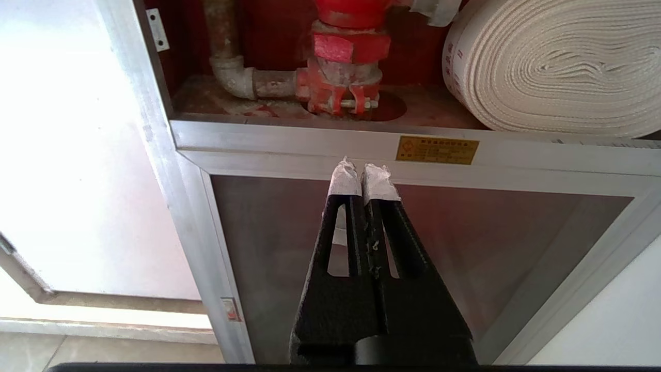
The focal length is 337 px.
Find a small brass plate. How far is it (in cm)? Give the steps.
Location: (437, 149)
Opposite edges: (398, 147), (475, 152)
Apparent span = √((475 − 398)² + (152 − 147)²) = 77 px
Actual span ≈ 9.0 cm
Depth = focal length × actual span ÷ apparent span = 337 × 9.0 ÷ 77 = 39.4 cm
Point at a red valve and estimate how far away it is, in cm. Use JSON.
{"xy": [351, 77], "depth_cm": 38.9}
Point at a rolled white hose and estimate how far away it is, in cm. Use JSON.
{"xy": [557, 67], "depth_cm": 36.6}
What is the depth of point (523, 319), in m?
0.647
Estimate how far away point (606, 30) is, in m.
0.344
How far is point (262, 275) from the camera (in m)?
0.574
